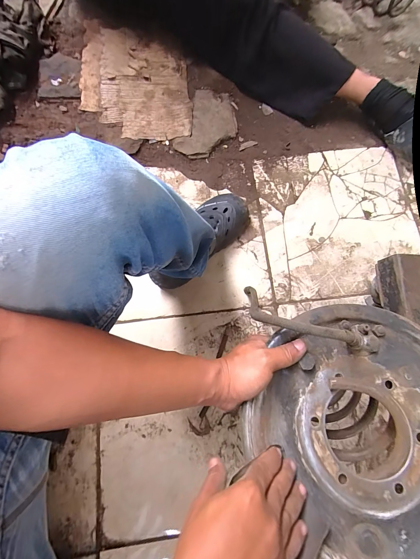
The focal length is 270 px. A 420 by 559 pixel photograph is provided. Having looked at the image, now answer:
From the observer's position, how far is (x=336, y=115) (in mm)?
695

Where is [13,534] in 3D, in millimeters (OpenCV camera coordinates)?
(-190, 245, 299)

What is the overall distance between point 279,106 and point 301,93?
0.07 m

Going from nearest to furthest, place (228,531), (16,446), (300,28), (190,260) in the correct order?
(228,531)
(16,446)
(190,260)
(300,28)

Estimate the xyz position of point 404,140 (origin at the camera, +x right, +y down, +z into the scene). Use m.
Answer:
(0.492, -0.354, 0.626)

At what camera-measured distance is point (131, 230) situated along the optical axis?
222 millimetres

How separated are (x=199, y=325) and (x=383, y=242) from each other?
0.50 m

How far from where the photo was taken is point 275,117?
716mm

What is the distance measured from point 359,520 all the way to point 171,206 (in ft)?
1.26

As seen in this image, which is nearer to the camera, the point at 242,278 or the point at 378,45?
the point at 242,278

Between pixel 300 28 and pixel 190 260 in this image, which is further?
pixel 300 28

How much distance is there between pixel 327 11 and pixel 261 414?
1.09 meters

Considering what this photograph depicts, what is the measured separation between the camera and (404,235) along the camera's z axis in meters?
0.65

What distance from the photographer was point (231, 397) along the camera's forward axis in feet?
1.03

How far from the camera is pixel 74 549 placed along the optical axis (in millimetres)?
564

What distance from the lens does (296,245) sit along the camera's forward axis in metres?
0.65

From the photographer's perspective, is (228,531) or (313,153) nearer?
(228,531)

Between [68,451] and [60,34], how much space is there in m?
1.08

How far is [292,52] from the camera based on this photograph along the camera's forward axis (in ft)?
2.02

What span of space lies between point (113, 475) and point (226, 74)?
1023mm

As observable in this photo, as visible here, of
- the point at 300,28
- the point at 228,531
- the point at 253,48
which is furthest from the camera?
the point at 253,48

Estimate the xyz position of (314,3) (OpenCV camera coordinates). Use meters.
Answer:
(0.320, -0.845, 0.719)

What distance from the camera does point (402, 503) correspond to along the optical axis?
0.968ft
